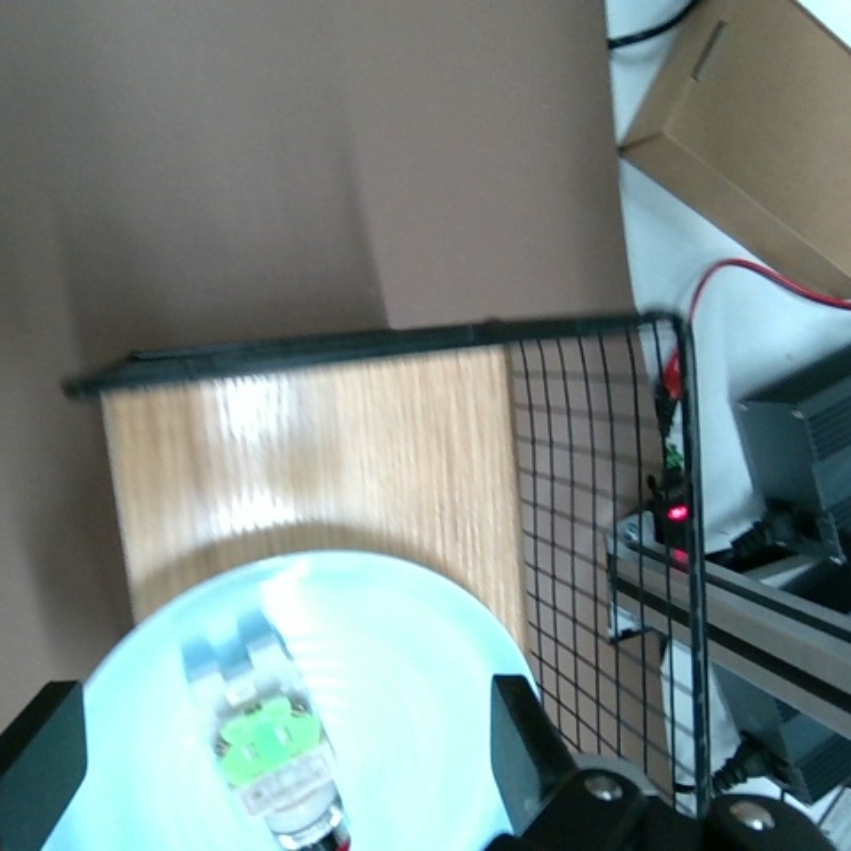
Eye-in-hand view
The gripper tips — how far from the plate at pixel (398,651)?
approx. 4 in
